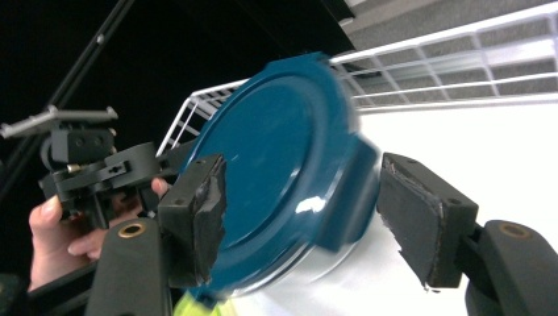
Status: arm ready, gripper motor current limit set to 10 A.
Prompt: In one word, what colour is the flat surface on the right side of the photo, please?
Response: White

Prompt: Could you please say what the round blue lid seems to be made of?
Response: It seems to be made of plastic.

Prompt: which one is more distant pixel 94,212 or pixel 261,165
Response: The farther one is pixel 94,212.

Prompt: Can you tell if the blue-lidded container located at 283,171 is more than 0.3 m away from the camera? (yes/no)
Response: No.

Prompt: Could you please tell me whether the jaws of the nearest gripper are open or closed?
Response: The jaws are open, with a round object between them.

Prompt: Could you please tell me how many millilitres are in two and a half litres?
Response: 2,500 millilitres

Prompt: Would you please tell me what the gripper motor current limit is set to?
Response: 10 A

